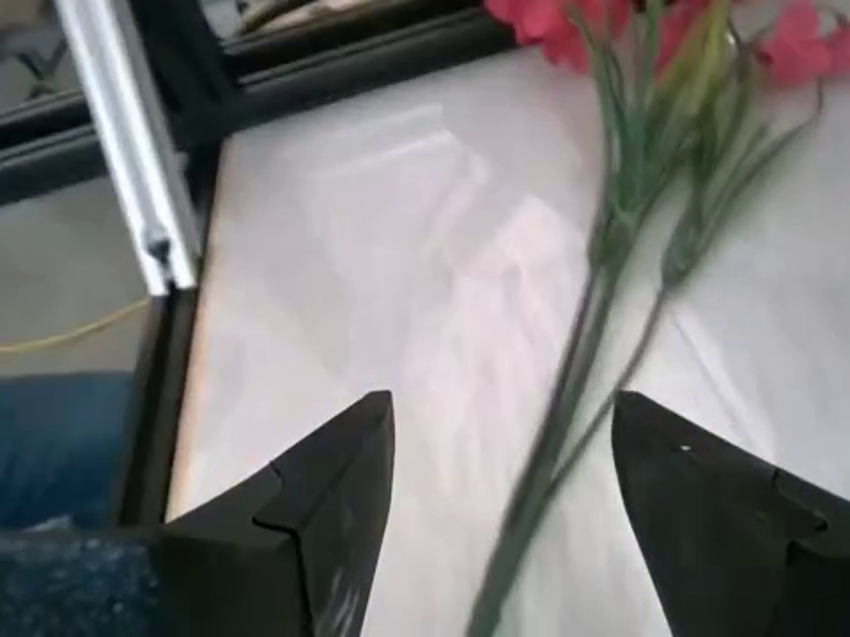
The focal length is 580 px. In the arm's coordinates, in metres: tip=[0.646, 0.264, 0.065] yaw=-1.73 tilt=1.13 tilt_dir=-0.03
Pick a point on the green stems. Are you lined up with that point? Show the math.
Green stems: at (560, 416)
Going straight down, the gripper lands at: (543, 518)
Gap right in the image ≈ 0.008 m
Gap up in the image ≈ 0.028 m
Image right, in the arm's axes = (cos(yaw), sin(yaw)) = (cos(-1.73), sin(-1.73)) = (-0.159, -0.987)
Image up, in the arm's axes = (-sin(yaw), cos(yaw)) = (0.987, -0.159)
Move = gap right · image right + gap up · image up = 0.008 · (-0.159, -0.987) + 0.028 · (0.987, -0.159) = (0.026, -0.012) m
Goal = tip + move = (0.646, 0.264) + (0.026, -0.012) = (0.672, 0.252) m
Length of the move = √(0.026² + (-0.012)²) = 0.029 m
Lined up (within 0.02 m)? 0.029 ≥ 0.02, so no
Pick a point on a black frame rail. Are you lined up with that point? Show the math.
Black frame rail: at (55, 163)
Going straight down, the gripper lands at: (543, 518)
Gap right in the image ≈ -0.238 m
Gap up in the image ≈ 0.210 m
Image right, in the arm's axes = (cos(yaw), sin(yaw)) = (cos(-1.73), sin(-1.73)) = (-0.159, -0.987)
Image up, in the arm's axes = (-sin(yaw), cos(yaw)) = (0.987, -0.159)
Move = gap right · image right + gap up · image up = -0.238 · (-0.159, -0.987) + 0.210 · (0.987, -0.159) = (0.245, 0.202) m
Goal = tip + move = (0.646, 0.264) + (0.245, 0.202) = (0.891, 0.466) m
Length of the move = √(0.245² + 0.202²) = 0.318 m
Lined up (within 0.02 m)? 0.318 ≥ 0.02, so no
